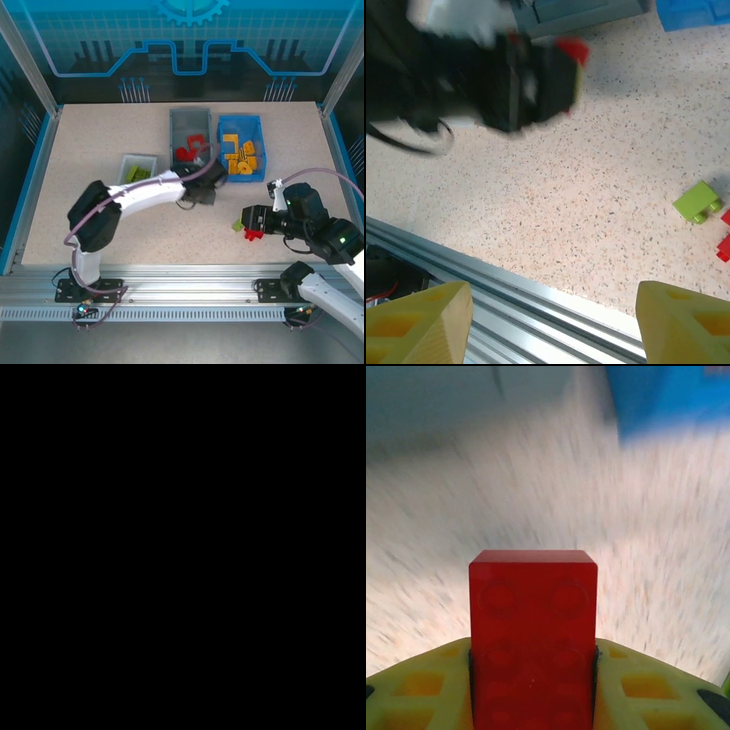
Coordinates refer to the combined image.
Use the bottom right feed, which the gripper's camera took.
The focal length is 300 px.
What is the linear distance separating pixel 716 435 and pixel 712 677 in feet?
0.50

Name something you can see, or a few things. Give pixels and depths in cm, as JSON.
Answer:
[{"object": "red brick", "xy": [532, 624], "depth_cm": 7.4}]

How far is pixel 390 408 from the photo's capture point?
0.16m

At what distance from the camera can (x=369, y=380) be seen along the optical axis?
15.4 cm

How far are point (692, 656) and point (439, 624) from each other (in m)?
0.16

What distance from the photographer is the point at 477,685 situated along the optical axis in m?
0.06

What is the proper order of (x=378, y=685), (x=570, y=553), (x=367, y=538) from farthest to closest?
(x=367, y=538)
(x=570, y=553)
(x=378, y=685)

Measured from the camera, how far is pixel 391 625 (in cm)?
16.1

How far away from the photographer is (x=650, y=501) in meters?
0.18

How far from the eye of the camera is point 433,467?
0.16m

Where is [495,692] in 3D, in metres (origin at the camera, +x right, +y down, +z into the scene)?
(-0.011, 0.030, 0.060)

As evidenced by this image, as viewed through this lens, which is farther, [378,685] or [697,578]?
[697,578]

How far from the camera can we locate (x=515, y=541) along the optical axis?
0.17m

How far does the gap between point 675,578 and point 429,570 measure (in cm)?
14.7

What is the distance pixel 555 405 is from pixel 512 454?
0.126 ft

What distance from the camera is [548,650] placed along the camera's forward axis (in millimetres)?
75

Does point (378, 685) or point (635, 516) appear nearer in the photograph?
point (378, 685)

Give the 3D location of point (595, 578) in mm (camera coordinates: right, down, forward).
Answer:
(12, 8, 75)
